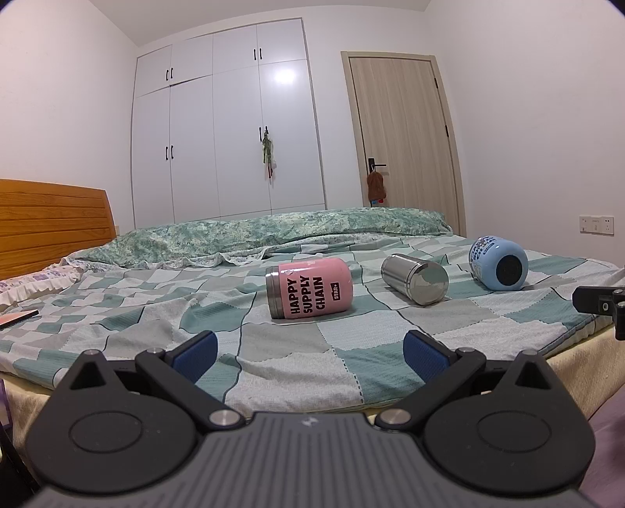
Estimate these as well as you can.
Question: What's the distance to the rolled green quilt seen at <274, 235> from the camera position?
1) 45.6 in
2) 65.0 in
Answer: 1

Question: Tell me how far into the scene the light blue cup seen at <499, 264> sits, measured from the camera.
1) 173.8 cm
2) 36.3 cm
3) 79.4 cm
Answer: 2

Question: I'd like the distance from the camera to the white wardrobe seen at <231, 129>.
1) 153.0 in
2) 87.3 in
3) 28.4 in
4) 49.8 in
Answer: 2

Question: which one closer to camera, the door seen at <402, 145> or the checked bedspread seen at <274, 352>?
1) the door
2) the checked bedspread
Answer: 2

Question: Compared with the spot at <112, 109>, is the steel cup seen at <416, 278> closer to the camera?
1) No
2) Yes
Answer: 2

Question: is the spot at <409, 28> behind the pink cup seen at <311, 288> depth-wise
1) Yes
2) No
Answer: 1

